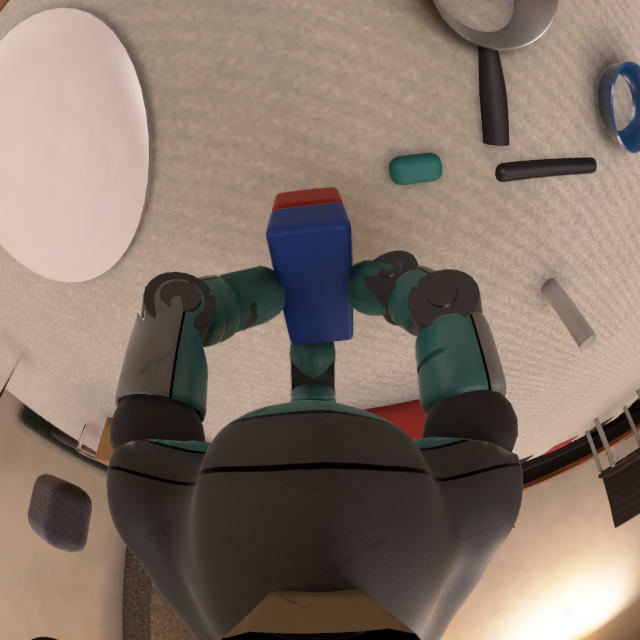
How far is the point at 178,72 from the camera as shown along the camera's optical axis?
0.116 metres

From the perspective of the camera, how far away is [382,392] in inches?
15.60

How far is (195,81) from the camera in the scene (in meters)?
0.123

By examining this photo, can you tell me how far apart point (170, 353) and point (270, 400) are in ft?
1.187

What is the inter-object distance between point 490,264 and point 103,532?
2.931 meters

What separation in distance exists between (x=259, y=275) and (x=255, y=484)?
8.3cm

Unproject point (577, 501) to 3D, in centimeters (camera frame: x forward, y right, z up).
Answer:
(174.2, 292.2, -206.0)

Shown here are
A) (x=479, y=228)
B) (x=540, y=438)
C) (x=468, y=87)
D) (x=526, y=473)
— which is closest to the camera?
(x=468, y=87)

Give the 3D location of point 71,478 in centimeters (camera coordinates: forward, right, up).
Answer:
(132.9, -193.2, -123.2)

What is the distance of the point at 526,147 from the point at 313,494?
0.845ft

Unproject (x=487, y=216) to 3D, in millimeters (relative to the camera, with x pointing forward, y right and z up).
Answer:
(199, 142, 88)

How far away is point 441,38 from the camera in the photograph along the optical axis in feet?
0.337

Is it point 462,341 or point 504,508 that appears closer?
point 504,508

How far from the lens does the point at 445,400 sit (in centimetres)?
6.0

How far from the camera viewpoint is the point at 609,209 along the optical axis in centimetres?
17.3

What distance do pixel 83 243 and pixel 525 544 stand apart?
3737 millimetres

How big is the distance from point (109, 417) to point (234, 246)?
22.54 inches

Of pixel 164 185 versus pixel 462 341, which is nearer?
pixel 462 341

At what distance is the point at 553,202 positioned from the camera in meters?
0.181

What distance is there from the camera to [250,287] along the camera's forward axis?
9.6 centimetres

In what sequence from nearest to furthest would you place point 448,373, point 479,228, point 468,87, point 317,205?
point 448,373 → point 317,205 → point 468,87 → point 479,228

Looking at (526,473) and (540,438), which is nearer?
(540,438)

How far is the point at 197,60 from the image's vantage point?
11.2 cm
